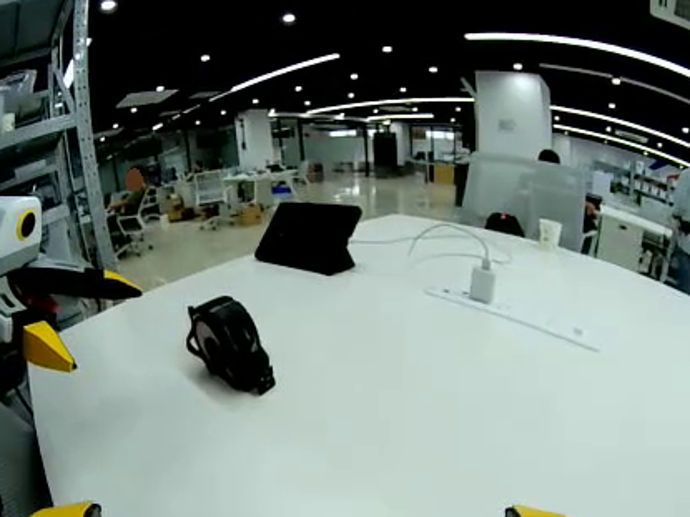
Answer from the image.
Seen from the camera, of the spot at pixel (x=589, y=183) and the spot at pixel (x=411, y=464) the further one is the spot at pixel (x=589, y=183).
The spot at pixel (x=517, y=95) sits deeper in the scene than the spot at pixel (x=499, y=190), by 3.083 m.
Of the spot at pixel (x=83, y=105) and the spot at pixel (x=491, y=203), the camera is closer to the spot at pixel (x=83, y=105).
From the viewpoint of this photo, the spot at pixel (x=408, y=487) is 0.217 m away.
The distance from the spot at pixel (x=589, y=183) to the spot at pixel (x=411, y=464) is 1.203 m.
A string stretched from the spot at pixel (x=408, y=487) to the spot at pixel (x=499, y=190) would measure 1.182 m.
